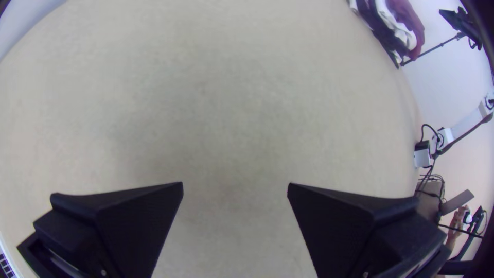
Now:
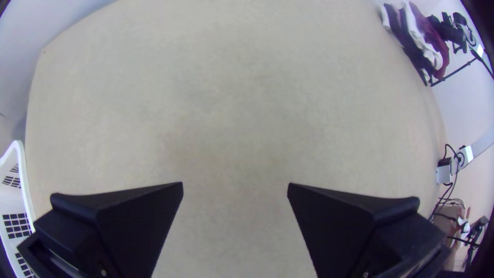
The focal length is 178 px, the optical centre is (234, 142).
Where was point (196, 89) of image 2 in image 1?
[125, 110]
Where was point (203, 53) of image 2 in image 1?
[131, 62]
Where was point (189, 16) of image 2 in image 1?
[120, 17]
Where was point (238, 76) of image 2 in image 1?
[174, 86]
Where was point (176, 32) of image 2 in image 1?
[104, 39]
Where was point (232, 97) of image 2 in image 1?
[167, 114]
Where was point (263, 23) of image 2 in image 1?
[208, 13]
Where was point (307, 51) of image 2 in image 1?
[263, 42]
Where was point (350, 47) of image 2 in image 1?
[314, 32]
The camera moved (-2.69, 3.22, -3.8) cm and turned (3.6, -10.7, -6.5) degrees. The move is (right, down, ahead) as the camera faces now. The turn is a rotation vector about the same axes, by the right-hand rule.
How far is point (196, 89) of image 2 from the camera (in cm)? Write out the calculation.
In image 1: (125, 110)
Lens distortion: too large to triangulate
Depth: about 20.0 cm
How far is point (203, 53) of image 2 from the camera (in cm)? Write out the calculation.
In image 1: (131, 62)
Lens distortion: too large to triangulate
Depth: about 21.1 cm
